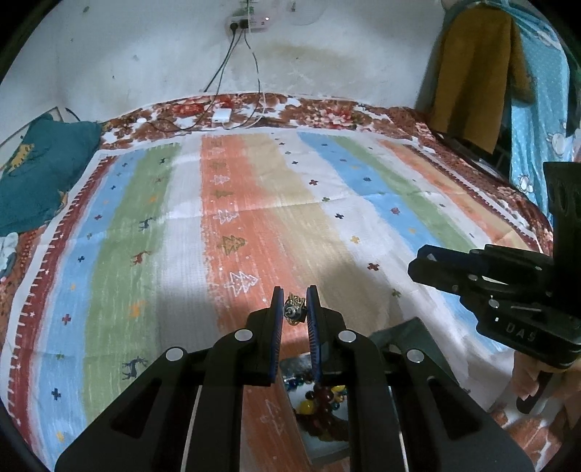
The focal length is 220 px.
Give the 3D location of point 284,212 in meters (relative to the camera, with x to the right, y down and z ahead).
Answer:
(-0.017, -0.048, 0.384)

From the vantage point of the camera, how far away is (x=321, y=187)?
45.9cm

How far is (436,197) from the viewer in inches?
20.50

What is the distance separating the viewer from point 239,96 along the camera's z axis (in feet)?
2.724

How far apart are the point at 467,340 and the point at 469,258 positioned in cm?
19.6

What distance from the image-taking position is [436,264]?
126 mm

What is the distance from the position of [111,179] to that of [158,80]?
61.6cm

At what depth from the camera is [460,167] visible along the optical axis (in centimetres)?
79.4

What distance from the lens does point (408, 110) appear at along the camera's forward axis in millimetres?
1006

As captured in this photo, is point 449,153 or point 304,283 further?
point 449,153

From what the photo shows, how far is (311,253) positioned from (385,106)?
1.220 m

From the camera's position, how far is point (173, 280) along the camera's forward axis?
9.99 inches

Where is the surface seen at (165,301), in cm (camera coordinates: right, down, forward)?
(-15.6, 7.4, 23.0)

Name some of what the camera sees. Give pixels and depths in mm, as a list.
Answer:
- striped woven blanket [145,225]: 317 mm
- small gold earring [293,311]: 114 mm

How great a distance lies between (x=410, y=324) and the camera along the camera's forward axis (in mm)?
178

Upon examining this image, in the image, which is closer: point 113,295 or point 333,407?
point 333,407

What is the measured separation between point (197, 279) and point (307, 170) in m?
0.361

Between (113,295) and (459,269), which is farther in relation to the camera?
(113,295)
